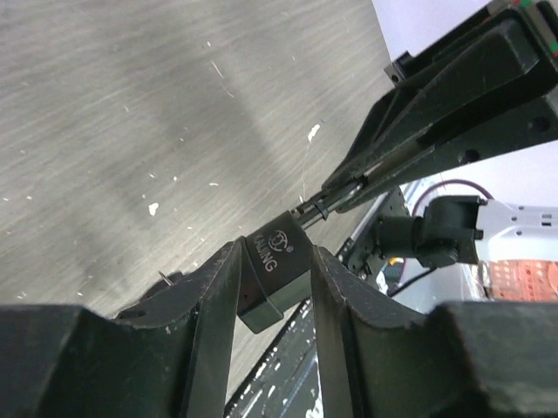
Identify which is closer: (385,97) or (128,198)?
(385,97)

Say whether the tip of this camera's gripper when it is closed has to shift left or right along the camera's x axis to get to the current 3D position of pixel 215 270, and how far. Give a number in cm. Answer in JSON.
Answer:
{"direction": "left", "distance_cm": 1.7}

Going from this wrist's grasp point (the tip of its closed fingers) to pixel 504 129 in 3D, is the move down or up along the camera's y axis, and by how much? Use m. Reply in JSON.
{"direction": "up", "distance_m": 0.055}

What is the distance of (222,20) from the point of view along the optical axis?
343mm

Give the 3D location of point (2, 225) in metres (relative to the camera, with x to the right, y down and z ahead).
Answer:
(-0.175, 0.010, 0.213)

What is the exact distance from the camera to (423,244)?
1.453 feet

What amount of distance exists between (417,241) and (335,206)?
304 millimetres

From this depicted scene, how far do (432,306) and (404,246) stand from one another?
25.9 cm

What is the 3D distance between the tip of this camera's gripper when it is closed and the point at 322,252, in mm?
30

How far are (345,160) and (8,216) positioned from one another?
217 millimetres

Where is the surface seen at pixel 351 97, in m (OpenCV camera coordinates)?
(0.107, -0.166, 0.503)

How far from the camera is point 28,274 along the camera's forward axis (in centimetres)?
22.1

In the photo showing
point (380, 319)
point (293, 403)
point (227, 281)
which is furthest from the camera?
point (293, 403)

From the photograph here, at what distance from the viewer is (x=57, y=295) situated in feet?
0.76

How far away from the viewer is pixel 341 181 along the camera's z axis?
203mm

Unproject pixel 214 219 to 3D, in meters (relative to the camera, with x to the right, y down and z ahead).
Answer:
(-0.062, 0.008, 0.325)

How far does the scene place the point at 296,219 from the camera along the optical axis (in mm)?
189

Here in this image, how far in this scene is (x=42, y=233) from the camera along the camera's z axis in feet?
0.75

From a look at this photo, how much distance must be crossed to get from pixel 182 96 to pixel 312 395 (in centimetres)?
36.3

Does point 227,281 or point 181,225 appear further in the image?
point 181,225

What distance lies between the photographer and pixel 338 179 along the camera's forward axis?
204 mm

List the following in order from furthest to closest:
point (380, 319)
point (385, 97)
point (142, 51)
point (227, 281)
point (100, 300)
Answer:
point (142, 51)
point (100, 300)
point (385, 97)
point (227, 281)
point (380, 319)

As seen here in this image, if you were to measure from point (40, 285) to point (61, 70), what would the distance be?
0.492 ft

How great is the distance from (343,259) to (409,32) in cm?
44.5

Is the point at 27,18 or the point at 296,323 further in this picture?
the point at 296,323

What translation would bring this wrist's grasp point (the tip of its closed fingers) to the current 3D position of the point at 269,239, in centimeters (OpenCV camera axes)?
(-0.3, -0.2, 2.7)

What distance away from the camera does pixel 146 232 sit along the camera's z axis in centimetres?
27.8
